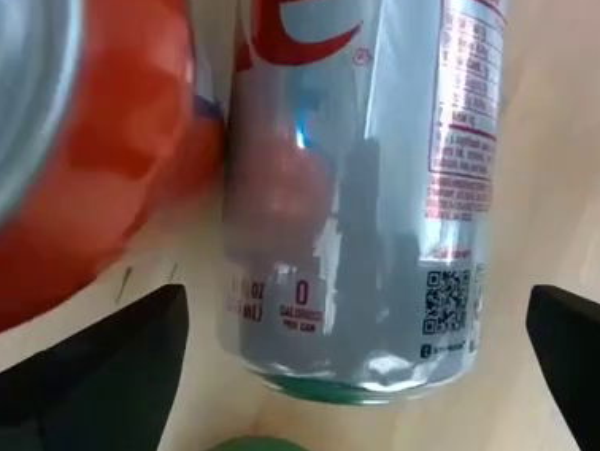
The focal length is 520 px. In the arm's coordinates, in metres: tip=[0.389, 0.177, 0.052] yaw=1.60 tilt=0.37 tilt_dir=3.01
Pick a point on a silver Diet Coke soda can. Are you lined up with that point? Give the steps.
Silver Diet Coke soda can: pixel (359, 181)
Spot straight below the gripper: (372, 312)
Error right in the picture ~ -0.004 m
Error up in the picture ~ 0.027 m
Picture right, in the arm's axes = (cos(yaw), sin(yaw)) = (cos(1.60), sin(1.60)) = (-0.029, 1.000)
Picture up, in the arm's axes = (-sin(yaw), cos(yaw)) = (-1.000, -0.029)
Move = error right * picture right + error up * picture up = -0.004 * (-0.029, 1.000) + 0.027 * (-1.000, -0.029) = (-0.027, -0.005) m
Goal = tip + move = (0.389, 0.177) + (-0.027, -0.005) = (0.362, 0.172) m
Distance to move = sqrt((-0.027)**2 + (-0.005)**2) = 0.027 m
Lined up (within 0.02 m)? 0.027 >= 0.02, so no
